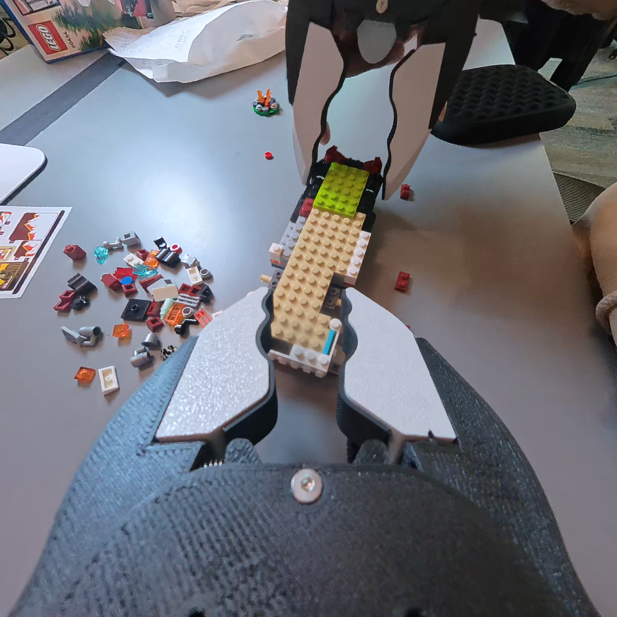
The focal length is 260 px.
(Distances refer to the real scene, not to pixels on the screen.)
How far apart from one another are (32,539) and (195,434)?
153mm

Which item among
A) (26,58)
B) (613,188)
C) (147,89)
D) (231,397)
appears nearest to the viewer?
(231,397)

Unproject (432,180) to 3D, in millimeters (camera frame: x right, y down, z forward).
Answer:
(124, -127, 258)

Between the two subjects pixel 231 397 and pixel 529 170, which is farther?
pixel 529 170

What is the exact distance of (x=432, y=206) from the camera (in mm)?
241

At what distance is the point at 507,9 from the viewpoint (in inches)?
28.52

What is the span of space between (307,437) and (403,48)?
0.870 feet

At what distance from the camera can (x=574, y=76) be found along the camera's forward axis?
2.929 feet

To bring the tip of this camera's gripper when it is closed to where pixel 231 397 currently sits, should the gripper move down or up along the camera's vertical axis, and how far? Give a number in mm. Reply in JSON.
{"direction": "down", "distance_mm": 33}

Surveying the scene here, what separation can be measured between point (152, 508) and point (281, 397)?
0.384ft

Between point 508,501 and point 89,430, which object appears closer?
point 508,501

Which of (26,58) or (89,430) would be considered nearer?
(89,430)

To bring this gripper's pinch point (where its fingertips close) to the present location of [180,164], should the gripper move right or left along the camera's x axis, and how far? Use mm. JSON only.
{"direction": "left", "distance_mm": 134}

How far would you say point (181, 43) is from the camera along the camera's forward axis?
32.0 cm

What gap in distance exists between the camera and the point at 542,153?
27.8 centimetres

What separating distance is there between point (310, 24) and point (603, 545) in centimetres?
31.8

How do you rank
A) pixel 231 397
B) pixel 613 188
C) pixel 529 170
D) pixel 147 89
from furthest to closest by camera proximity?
pixel 147 89, pixel 529 170, pixel 613 188, pixel 231 397

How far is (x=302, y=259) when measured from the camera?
17.8cm

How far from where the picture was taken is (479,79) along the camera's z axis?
0.318m

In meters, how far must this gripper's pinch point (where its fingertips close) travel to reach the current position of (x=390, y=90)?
0.142

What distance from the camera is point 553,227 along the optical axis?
8.96 inches

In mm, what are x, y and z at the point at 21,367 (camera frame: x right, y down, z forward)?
(-187, 39, 169)

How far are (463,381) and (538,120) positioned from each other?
37.5cm

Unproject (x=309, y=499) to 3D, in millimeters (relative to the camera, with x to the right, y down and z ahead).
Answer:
(0, 39, 53)

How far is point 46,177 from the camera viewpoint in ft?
0.854

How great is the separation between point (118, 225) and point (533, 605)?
0.992 ft

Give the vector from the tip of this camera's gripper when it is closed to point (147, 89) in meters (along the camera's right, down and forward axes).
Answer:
(-0.217, -0.287, 0.205)
